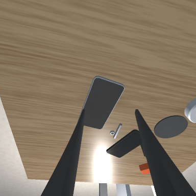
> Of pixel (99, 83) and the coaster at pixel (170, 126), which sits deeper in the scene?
the coaster at pixel (170, 126)
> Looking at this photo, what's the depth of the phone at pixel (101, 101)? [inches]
11.4in
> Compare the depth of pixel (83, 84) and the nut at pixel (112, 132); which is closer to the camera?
pixel (83, 84)
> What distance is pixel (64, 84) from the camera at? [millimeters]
274mm
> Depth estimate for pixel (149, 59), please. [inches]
9.4in
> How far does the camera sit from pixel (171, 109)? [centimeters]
31.6cm
